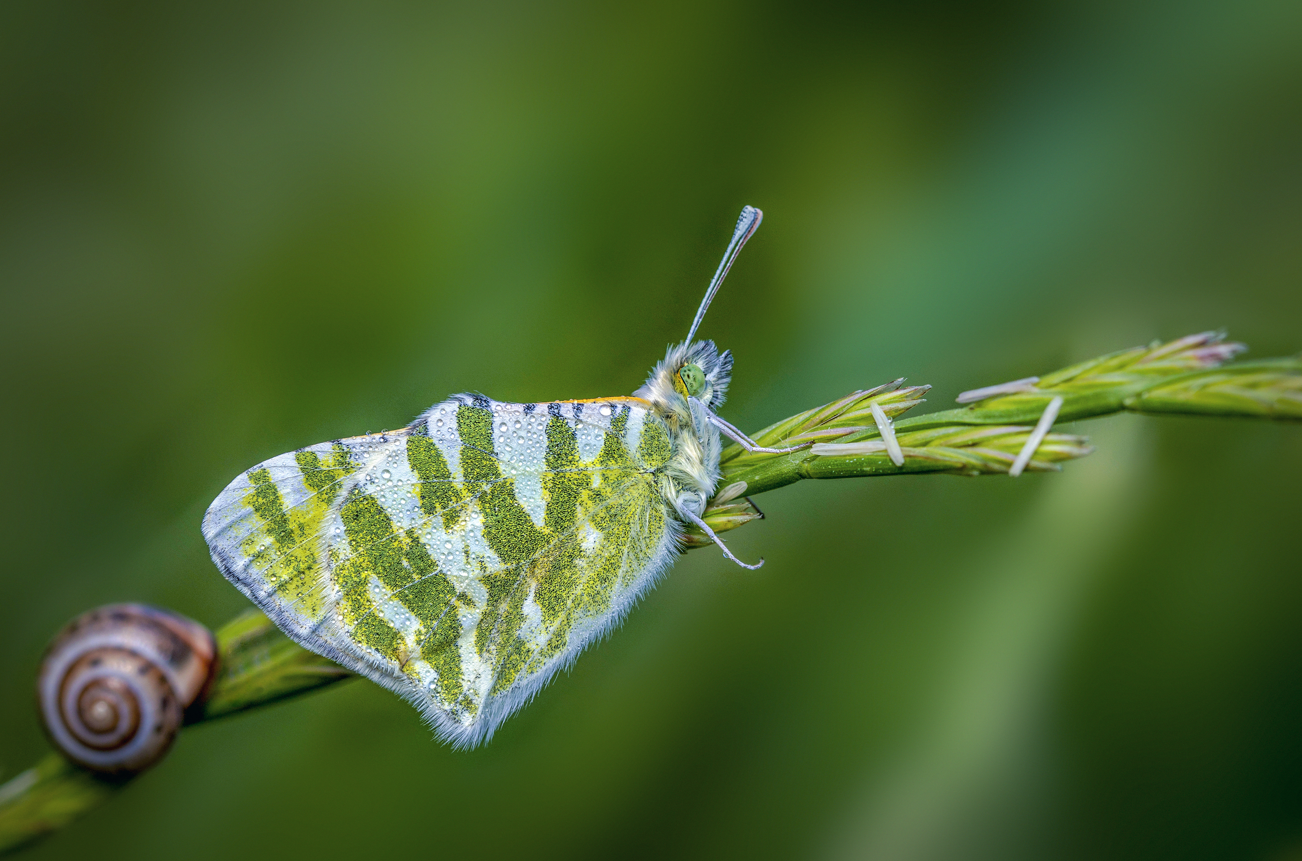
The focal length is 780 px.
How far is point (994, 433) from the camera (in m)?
0.030
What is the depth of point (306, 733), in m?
0.039
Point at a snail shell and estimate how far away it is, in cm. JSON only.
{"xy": [122, 684], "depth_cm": 3.0}
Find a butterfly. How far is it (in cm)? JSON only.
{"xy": [484, 529], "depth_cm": 3.6}
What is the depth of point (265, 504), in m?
0.034
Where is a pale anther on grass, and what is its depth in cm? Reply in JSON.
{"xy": [1035, 437], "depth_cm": 2.9}
